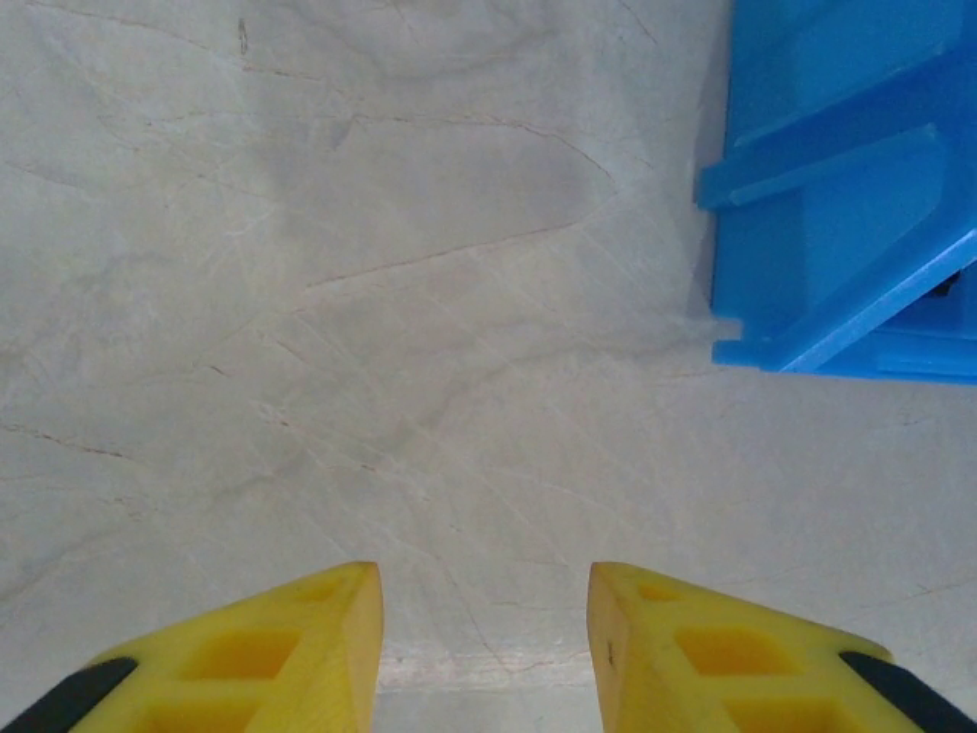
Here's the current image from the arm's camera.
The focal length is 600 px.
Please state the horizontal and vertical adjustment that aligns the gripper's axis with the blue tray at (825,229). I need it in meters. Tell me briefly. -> Go 0.095 meters to the right and 0.035 meters up.
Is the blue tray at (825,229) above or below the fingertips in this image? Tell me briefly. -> In the image, the blue tray at (825,229) is above the fingertips.
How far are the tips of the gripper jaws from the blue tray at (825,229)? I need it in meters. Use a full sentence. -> The separation between the fingertips and the blue tray at (825,229) measures 0.140 meters.
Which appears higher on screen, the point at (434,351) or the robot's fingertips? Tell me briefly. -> In the picture, the point at (434,351) appears higher than the robot's fingertips.
